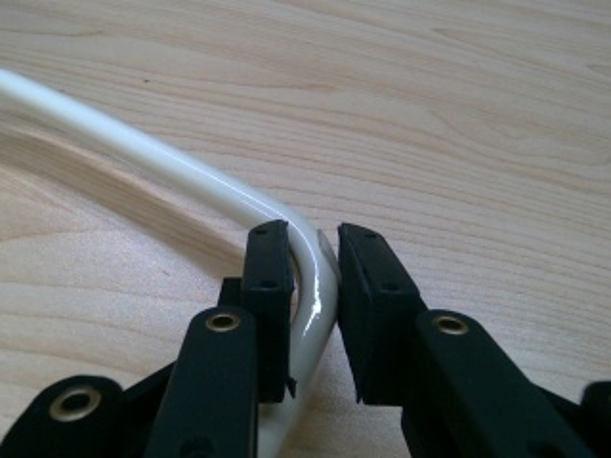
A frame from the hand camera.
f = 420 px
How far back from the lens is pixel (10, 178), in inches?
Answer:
5.7 inches or so.
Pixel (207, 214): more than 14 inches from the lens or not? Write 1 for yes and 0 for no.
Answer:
0
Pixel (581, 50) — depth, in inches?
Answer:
8.7 inches, roughly.
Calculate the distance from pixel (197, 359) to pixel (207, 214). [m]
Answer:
Around 0.092 metres, point to point.
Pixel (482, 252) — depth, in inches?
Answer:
Approximately 5.9 inches.
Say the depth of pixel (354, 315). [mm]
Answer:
About 83 millimetres.
